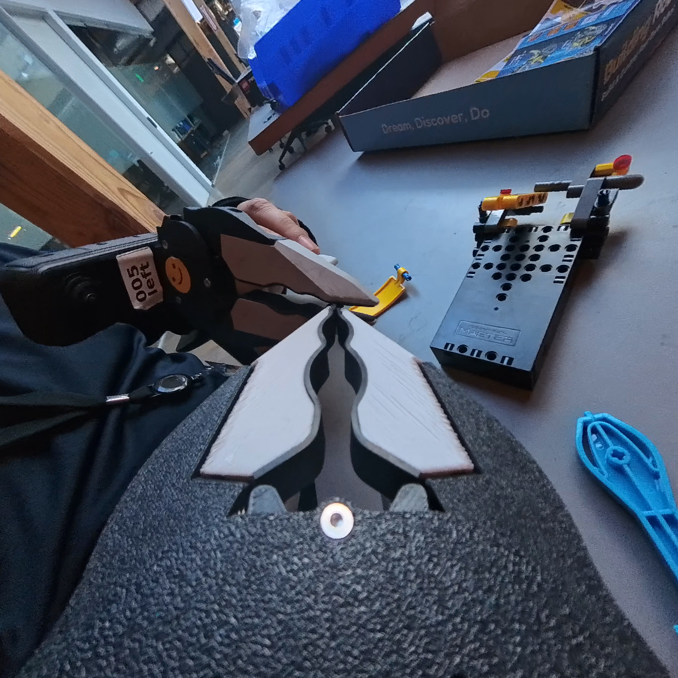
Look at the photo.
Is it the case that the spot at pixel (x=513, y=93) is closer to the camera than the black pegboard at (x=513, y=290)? No
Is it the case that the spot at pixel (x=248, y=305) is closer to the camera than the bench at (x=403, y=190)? Yes
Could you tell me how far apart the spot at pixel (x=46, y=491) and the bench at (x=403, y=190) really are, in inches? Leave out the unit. 16.6
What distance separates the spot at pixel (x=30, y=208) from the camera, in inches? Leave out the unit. 25.7
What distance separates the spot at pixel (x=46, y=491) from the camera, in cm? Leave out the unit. 19.4
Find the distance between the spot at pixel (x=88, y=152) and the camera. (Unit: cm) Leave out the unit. 71.6
